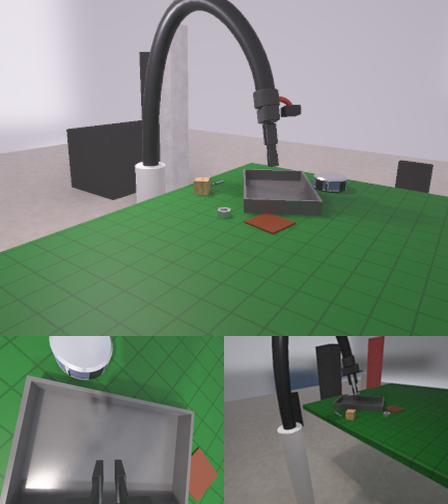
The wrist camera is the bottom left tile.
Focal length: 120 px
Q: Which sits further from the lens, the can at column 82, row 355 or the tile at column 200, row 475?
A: the tile
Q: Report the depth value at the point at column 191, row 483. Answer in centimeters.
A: about 22 centimeters
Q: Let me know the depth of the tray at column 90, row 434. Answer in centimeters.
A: about 18 centimeters
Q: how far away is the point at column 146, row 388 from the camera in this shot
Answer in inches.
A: about 8 inches
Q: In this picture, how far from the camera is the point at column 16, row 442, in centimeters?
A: about 13 centimeters
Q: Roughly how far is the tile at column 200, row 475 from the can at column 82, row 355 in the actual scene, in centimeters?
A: about 30 centimeters
